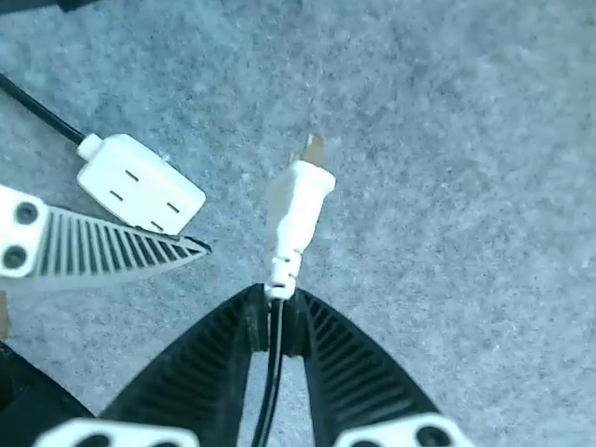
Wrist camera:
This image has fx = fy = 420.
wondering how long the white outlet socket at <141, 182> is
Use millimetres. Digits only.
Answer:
58
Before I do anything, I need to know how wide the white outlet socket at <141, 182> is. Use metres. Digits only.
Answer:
0.033
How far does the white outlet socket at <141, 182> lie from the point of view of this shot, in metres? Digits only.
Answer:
0.186
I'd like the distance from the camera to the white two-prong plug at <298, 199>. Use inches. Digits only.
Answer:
4.8
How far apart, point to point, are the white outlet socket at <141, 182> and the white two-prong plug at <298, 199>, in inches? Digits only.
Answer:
3.8
